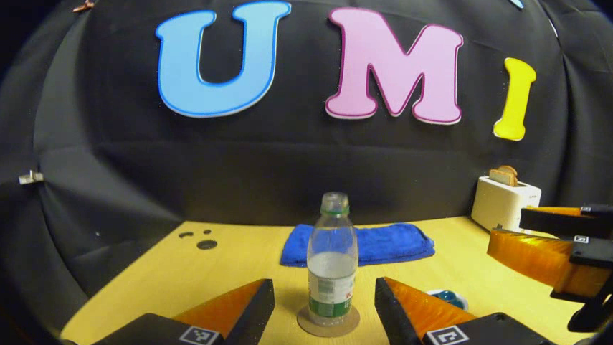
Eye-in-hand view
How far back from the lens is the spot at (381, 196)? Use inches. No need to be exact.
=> 22 in
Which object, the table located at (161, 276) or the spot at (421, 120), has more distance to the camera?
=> the spot at (421, 120)
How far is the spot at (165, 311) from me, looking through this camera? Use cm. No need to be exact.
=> 27 cm
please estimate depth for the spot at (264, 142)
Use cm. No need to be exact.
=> 50 cm
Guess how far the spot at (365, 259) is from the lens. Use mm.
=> 440 mm
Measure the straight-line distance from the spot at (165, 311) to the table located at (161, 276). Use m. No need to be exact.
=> 0.12 m
